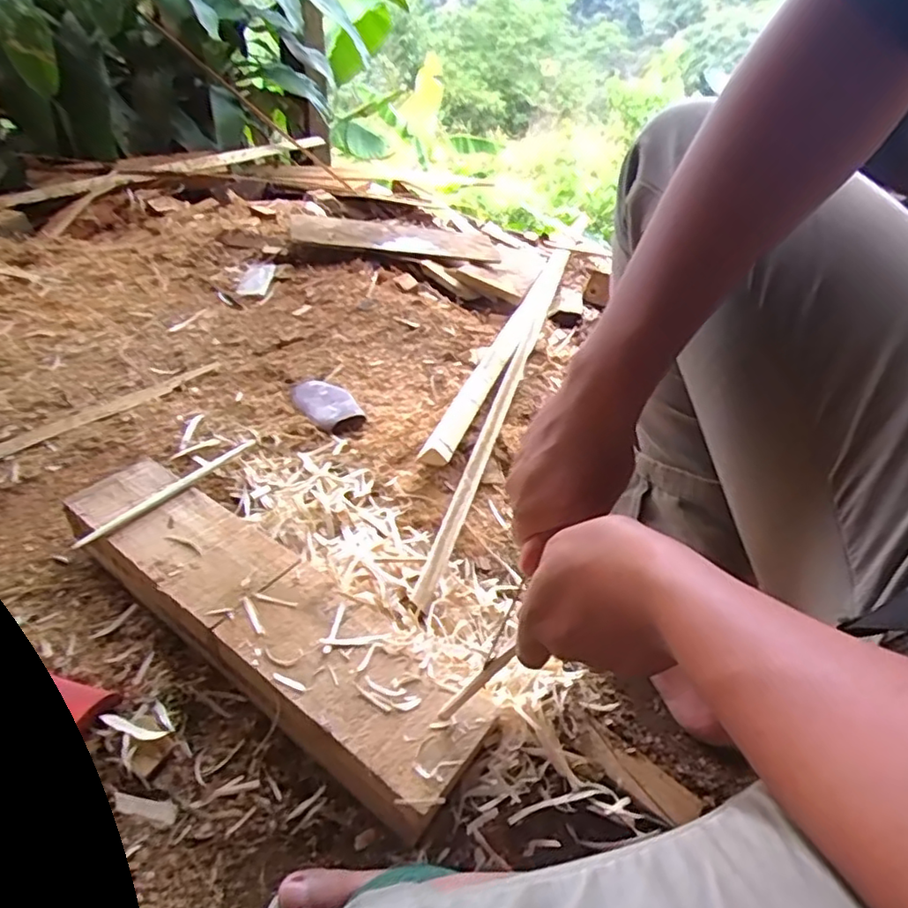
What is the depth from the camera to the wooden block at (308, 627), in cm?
50.5
